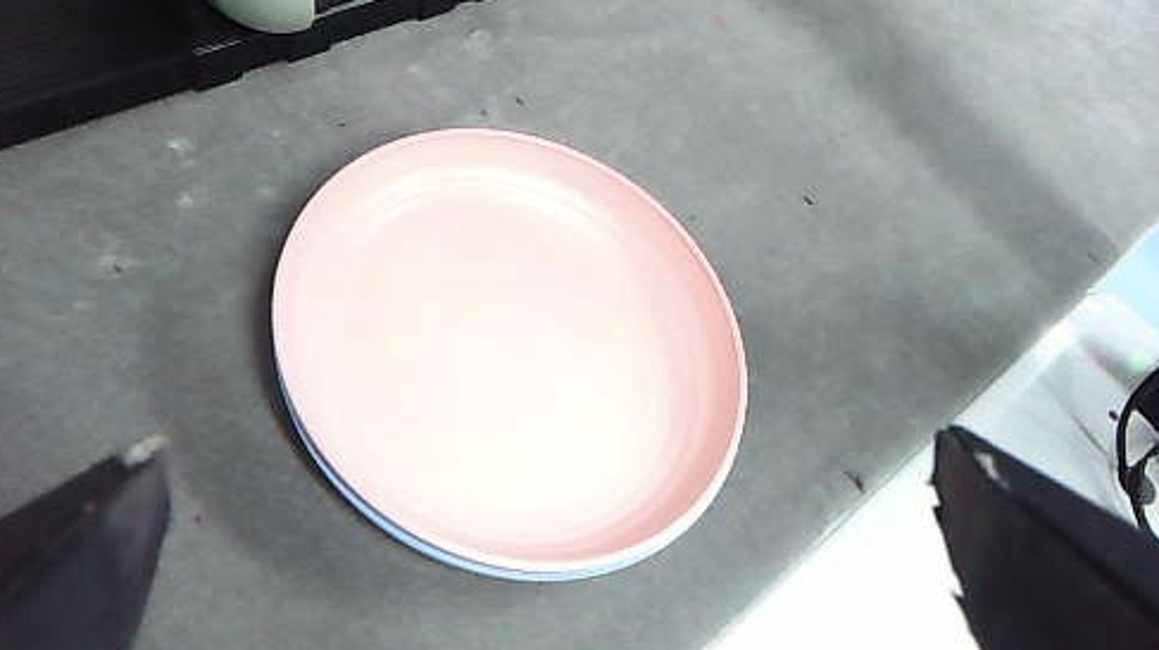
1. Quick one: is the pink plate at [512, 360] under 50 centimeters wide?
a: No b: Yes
b
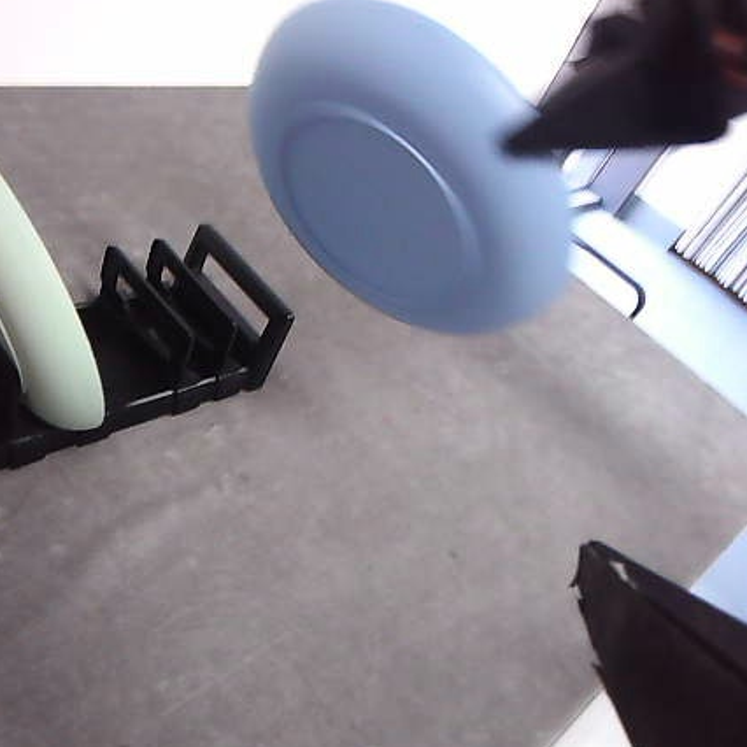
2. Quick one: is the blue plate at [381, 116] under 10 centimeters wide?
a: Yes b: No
b
